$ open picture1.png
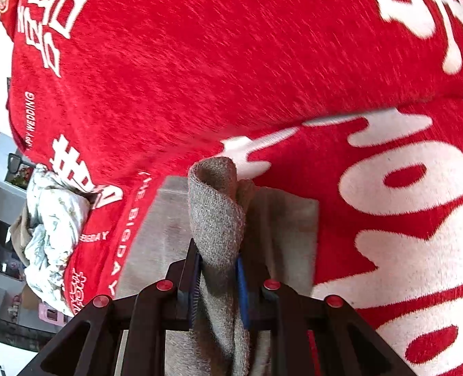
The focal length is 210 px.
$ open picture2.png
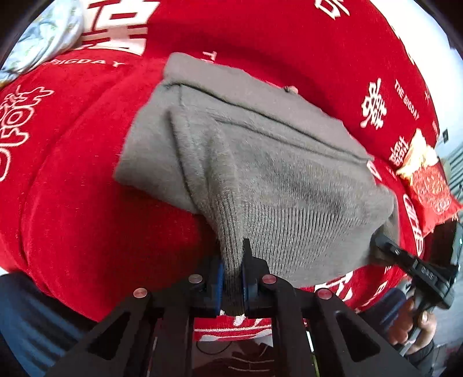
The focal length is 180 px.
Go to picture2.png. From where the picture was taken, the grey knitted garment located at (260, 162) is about 15.1 cm away.
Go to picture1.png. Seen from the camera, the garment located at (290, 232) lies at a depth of 16.5 cm.
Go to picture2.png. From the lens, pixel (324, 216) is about 13.9 cm away.
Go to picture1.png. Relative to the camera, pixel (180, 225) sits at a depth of 23.6 cm.
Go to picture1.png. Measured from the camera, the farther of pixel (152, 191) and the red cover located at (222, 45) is pixel (152, 191).
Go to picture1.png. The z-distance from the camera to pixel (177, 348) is 10.1 cm.
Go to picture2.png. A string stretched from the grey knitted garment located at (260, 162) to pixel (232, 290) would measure 10.5 cm.
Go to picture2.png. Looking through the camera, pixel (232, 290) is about 9.0 cm away.
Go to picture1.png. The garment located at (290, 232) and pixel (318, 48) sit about 15.0 cm from each other.
